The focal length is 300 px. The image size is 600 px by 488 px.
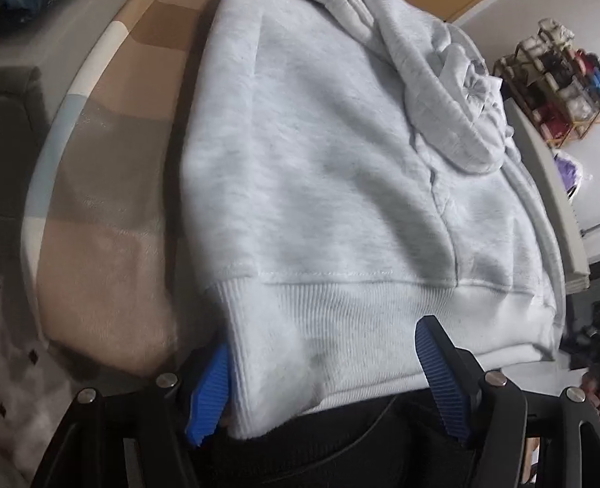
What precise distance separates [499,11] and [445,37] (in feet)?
6.818

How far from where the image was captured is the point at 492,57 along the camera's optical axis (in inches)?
54.63

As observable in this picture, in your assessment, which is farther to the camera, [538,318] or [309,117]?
[538,318]

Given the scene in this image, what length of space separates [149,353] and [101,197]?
0.215ft

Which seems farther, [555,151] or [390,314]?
[555,151]

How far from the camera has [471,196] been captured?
0.219 metres

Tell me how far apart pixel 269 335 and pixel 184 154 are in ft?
0.269

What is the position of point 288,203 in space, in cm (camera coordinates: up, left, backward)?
(1.8, 0.5, -13.7)

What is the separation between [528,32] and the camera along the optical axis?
1.117m

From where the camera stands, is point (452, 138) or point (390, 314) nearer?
point (390, 314)

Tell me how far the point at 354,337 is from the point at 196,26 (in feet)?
0.716

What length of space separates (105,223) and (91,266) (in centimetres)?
1.8

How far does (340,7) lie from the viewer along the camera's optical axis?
220 mm

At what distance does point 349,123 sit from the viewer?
0.172 m

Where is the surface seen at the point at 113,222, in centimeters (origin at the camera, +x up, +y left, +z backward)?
(0.9, 7.7, -10.6)

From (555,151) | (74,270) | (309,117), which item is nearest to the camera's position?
(74,270)

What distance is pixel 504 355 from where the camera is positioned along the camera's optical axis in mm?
188

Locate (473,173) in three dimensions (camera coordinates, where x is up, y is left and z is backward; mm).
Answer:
(66, -159, -240)

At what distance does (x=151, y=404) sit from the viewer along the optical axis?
0.064 meters

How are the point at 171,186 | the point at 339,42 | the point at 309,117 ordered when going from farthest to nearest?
the point at 339,42 → the point at 309,117 → the point at 171,186

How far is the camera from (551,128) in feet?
3.193

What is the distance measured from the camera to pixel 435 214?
0.513ft

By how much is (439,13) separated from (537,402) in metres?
2.442
